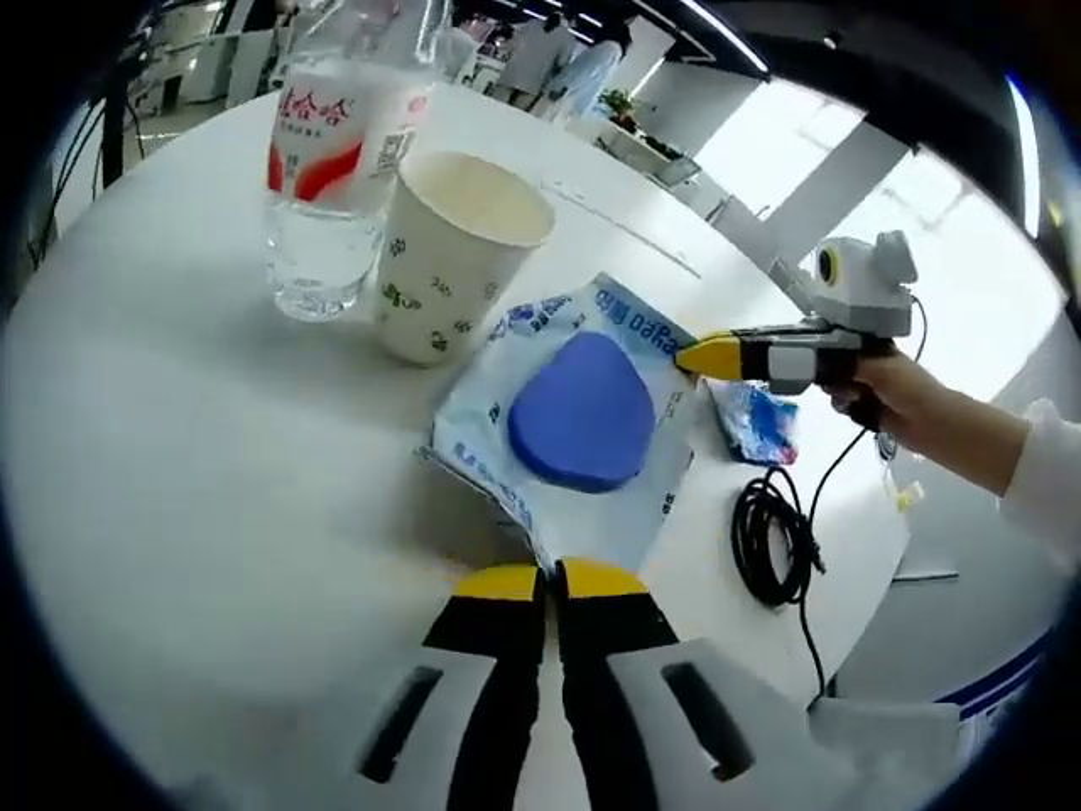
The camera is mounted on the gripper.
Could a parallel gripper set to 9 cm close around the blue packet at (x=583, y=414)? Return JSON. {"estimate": true}
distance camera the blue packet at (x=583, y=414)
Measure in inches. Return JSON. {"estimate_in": 6.9}
